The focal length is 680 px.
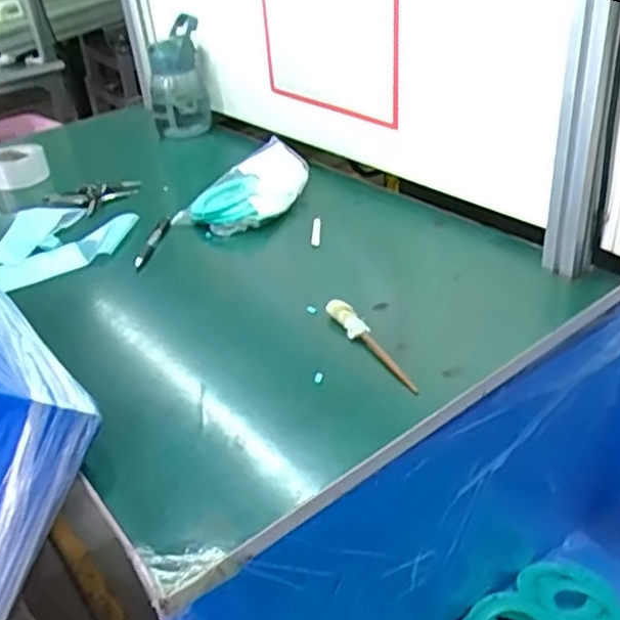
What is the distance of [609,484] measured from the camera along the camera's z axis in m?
0.988

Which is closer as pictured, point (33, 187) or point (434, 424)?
point (434, 424)

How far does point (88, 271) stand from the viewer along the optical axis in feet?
3.047

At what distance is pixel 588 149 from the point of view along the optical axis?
731mm

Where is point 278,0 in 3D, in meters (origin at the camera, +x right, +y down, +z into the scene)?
(-0.052, -0.517, 1.126)

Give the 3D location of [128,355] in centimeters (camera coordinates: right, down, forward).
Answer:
(-19.8, 5.0, 74.2)

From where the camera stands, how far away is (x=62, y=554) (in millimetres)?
1344

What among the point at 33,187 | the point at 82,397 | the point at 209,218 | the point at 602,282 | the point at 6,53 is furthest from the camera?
the point at 6,53

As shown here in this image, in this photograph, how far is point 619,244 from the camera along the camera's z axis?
77.9 centimetres

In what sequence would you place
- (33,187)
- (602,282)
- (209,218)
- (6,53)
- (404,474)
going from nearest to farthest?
(404,474), (602,282), (209,218), (33,187), (6,53)

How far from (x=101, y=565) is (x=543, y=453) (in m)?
0.909

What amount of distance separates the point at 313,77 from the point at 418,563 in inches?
31.98

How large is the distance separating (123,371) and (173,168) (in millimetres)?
717

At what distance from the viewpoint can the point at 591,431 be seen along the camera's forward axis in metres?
0.901

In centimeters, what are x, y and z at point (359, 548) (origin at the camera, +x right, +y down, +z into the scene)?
(4.9, 23.8, 68.6)

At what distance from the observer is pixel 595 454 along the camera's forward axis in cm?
93.9

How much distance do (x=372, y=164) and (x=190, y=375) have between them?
0.739 meters

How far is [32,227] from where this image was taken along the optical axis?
1019 mm

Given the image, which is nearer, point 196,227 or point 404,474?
point 404,474

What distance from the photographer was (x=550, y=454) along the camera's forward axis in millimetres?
885

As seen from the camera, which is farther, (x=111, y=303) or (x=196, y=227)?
(x=196, y=227)

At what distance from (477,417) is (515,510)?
0.916 feet

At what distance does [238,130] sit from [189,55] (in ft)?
0.591
